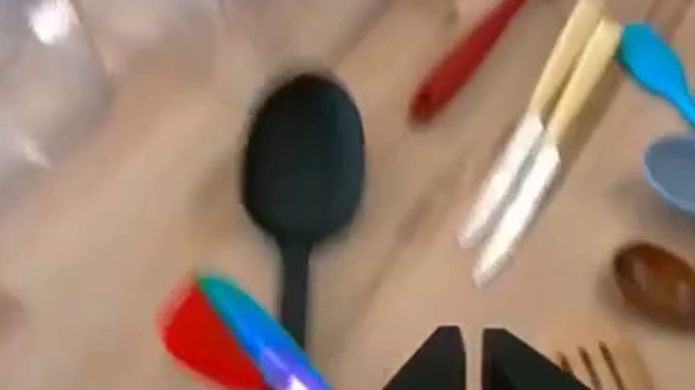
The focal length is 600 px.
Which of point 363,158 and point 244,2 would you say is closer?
point 363,158

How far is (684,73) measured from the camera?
0.400 meters

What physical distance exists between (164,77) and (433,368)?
1.158 feet

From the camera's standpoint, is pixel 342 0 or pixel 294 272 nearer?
pixel 294 272

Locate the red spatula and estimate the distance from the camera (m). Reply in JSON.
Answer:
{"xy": [218, 344], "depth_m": 0.279}

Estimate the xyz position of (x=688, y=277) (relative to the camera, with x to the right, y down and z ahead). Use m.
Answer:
(0.188, 0.045, 0.309)

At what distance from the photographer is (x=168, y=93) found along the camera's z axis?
39.2 cm

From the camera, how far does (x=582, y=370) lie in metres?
0.298

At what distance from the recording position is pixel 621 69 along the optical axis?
15.81 inches

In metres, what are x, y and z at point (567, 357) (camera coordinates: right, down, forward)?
(0.117, 0.086, 0.303)

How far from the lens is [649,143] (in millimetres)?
340

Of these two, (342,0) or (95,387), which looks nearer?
(95,387)

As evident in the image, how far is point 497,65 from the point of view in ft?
1.321

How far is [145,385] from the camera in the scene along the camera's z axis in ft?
0.993

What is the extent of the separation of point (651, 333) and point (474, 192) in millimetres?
128

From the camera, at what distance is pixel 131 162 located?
1.205 feet

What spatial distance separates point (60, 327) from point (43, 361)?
0.059ft

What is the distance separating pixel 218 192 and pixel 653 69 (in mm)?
295
